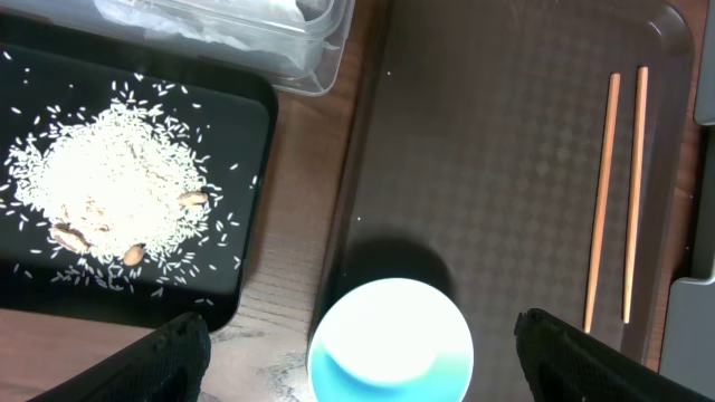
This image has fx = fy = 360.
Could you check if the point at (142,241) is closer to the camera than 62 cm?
yes
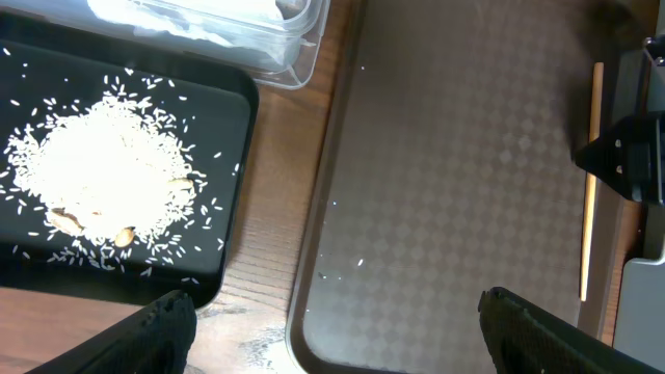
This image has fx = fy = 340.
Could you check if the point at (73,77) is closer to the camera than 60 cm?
yes
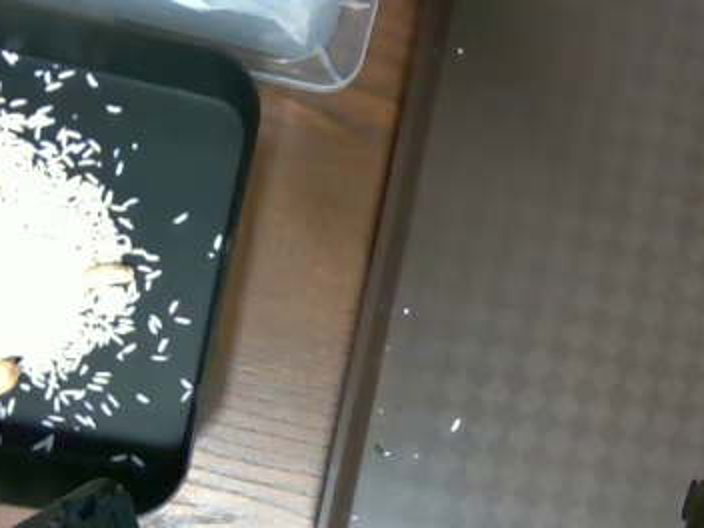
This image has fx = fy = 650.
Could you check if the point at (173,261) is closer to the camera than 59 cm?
yes
